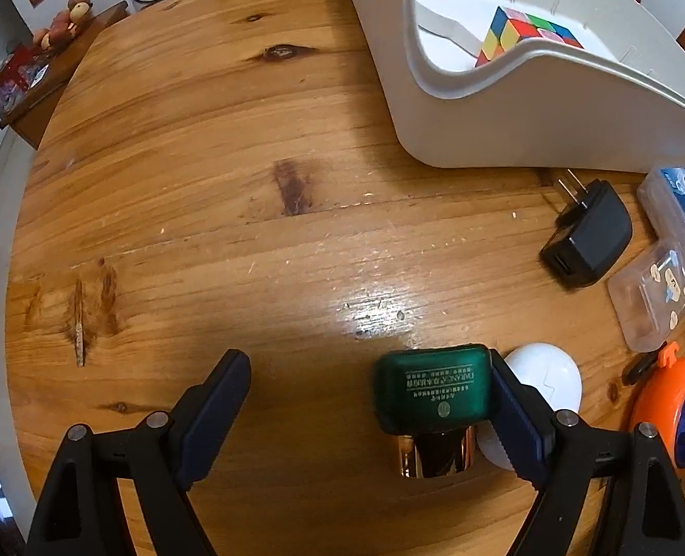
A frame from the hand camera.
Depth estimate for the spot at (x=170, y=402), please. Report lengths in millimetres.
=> Estimated at 117 mm.
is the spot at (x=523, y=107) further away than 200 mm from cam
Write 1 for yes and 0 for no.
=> 0
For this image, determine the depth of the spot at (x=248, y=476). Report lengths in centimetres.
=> The camera is 11.0 cm from the spot at (x=248, y=476).
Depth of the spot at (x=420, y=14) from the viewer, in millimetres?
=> It's about 162 mm away.
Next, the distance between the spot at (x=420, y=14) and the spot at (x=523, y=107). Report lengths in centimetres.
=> I get 14.7 cm.
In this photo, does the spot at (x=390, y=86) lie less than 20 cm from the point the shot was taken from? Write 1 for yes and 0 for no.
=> 1
